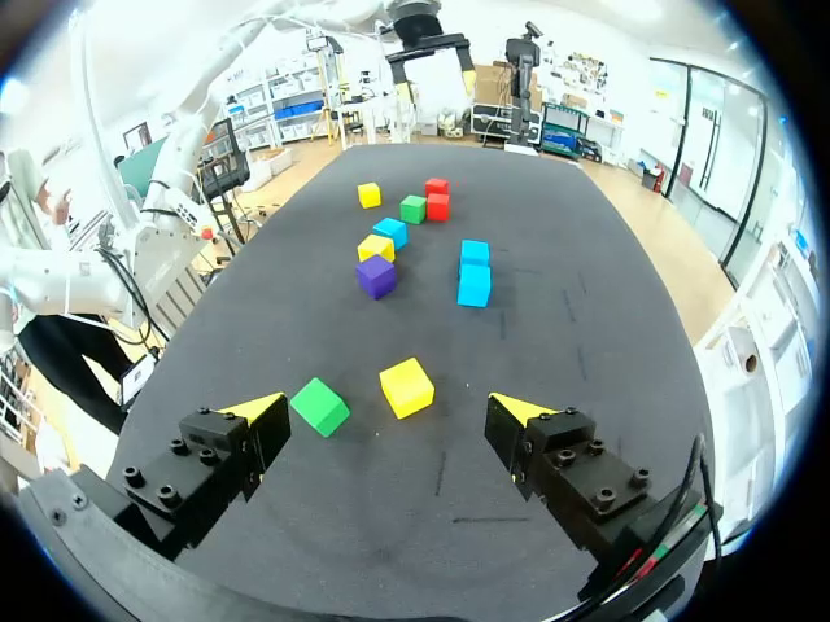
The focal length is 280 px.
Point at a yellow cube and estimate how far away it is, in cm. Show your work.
Position in the image: (407, 388)
Edge pixels: (387, 397), (426, 377)
Size in the image = √((426 - 387)² + (397 - 377)²) = 44 px
Physical size ≈ 3.1 cm
Depth = focal length × physical size / size in the image = 280 × 3.1 / 44 = 19.7 cm
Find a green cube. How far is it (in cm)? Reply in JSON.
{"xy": [318, 404], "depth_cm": 18.1}
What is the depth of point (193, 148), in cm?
46.8
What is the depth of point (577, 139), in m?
2.970
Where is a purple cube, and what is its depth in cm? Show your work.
Position in the image: (376, 272)
Edge pixels: (367, 259), (387, 292)
Size in the image = √((387 - 367)² + (292 - 259)²) = 39 px
Physical size ≈ 4.1 cm
Depth = focal length × physical size / size in the image = 280 × 4.1 / 39 = 29.4 cm
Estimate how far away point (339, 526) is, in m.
0.142
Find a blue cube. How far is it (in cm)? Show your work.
Position in the image: (391, 227)
Edge pixels: (381, 221), (407, 242)
Size in the image = √((407 - 381)² + (242 - 221)²) = 33 px
Physical size ≈ 4.1 cm
Depth = focal length × physical size / size in the image = 280 × 4.1 / 33 = 34.8 cm
